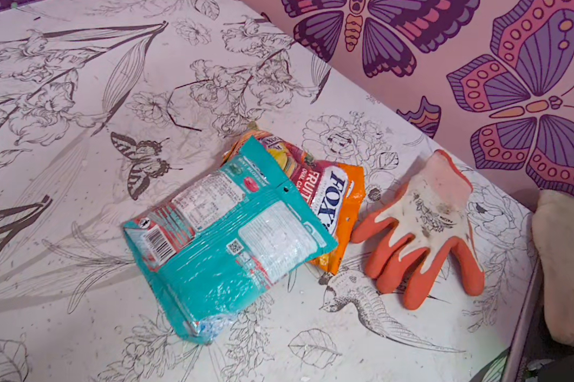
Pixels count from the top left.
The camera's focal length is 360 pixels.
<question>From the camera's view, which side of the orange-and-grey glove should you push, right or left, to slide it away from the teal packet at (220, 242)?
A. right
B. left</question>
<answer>B. left</answer>
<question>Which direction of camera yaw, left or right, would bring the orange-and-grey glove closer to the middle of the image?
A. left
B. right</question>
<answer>B. right</answer>
